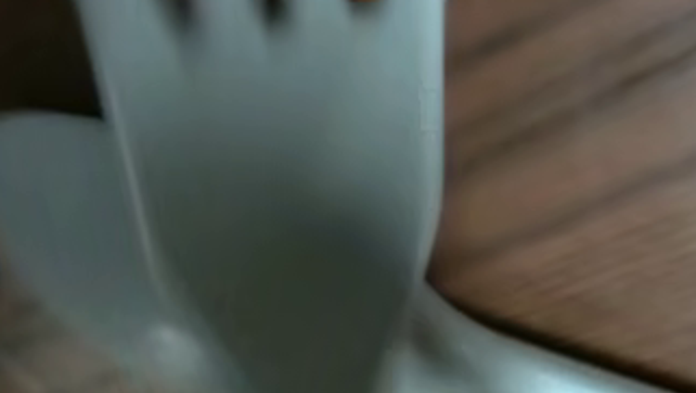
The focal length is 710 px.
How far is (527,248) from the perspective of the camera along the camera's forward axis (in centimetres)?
7.5

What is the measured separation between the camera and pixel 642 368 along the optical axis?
0.082 m

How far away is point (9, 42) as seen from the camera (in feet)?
0.233

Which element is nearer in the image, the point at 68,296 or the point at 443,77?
the point at 443,77

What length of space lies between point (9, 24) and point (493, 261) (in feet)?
0.177

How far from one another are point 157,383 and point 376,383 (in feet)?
0.098

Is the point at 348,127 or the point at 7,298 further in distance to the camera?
the point at 7,298

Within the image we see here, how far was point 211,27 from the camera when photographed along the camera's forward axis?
6.6 cm

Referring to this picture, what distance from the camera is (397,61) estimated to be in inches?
2.55

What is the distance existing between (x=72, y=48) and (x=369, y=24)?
2.9cm

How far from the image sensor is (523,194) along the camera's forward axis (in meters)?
0.072

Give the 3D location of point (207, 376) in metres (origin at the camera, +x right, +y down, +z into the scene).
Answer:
(-0.018, 0.023, 0.091)

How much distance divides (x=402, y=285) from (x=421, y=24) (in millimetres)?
29

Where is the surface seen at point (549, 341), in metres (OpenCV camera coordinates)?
(0.024, 0.017, 0.082)

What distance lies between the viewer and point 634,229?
72mm

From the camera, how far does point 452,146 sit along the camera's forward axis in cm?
7.0

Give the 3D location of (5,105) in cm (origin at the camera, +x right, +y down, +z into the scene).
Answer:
(-3.5, -0.9, 7.5)

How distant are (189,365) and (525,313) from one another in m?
0.043

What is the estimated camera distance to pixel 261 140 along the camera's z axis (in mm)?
71

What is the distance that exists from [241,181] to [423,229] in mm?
20

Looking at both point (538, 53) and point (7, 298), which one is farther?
point (7, 298)
